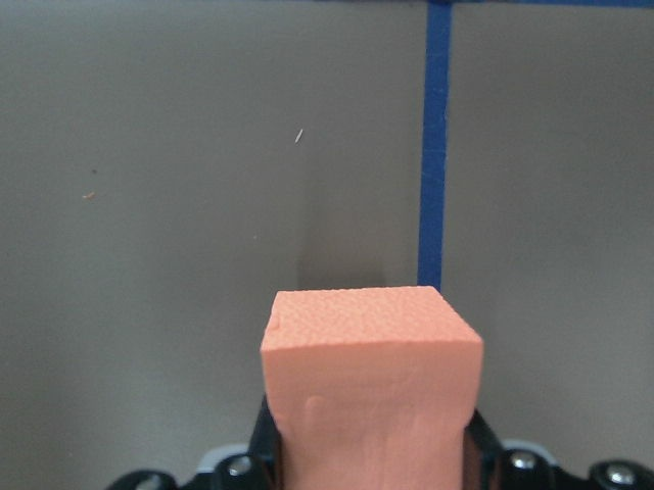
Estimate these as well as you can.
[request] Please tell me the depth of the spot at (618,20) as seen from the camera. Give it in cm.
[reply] 19.3 centimetres
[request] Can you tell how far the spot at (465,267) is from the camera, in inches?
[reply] 7.8 inches
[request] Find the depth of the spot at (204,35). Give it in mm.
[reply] 192 millimetres
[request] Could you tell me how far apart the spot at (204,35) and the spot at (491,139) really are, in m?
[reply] 0.124 metres
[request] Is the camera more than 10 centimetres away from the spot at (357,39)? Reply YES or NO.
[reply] YES
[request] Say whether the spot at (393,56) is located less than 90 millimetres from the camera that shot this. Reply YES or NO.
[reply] NO
